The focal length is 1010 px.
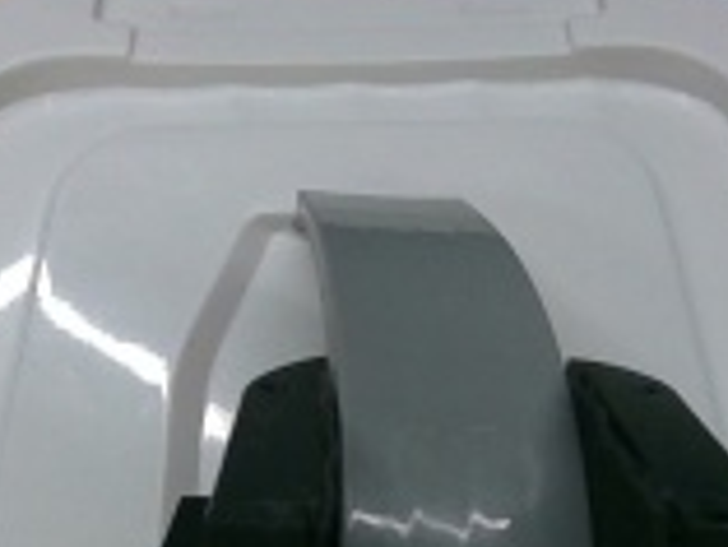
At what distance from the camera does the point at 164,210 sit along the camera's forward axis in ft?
0.687

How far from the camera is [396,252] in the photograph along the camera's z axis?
0.425ft

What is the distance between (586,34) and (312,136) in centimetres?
6.4

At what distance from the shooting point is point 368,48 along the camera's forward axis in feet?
0.738

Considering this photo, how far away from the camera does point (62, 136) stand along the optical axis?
22.1 centimetres

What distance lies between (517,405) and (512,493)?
0.010 metres

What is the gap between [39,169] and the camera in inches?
8.50

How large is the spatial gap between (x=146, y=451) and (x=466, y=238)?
7.6cm

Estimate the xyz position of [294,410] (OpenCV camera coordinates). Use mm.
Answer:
(-6, 13, 93)

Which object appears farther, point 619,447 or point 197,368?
point 197,368

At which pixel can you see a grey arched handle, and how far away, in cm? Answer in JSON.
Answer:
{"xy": [438, 428], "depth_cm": 9.3}

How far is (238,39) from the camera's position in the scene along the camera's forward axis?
0.226m

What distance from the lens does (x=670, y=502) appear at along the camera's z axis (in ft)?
0.249

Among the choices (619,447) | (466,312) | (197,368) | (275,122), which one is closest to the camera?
(619,447)

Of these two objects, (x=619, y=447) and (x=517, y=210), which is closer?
(x=619, y=447)

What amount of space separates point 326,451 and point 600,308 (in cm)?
11.8

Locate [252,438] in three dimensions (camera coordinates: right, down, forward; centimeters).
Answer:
(-1.0, 1.5, 8.8)

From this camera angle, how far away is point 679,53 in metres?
0.224
